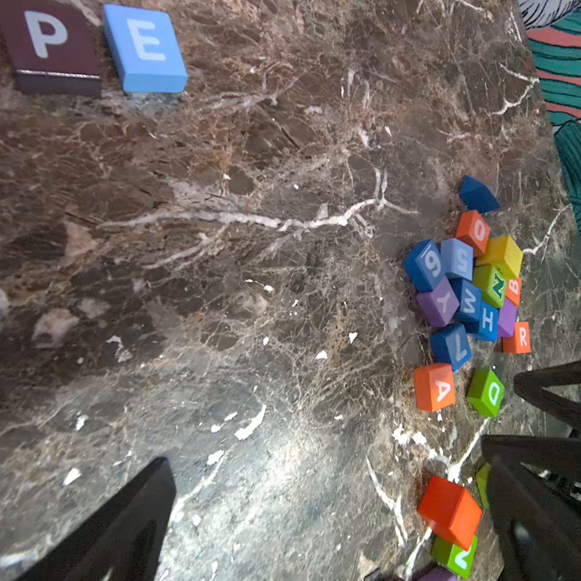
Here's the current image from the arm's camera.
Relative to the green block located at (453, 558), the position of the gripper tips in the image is higher.
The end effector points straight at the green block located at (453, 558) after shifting 3.6 inches to the right and 7.5 inches down.
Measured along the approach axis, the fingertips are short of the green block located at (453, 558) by 2.8 inches.
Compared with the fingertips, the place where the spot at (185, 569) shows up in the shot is lower.
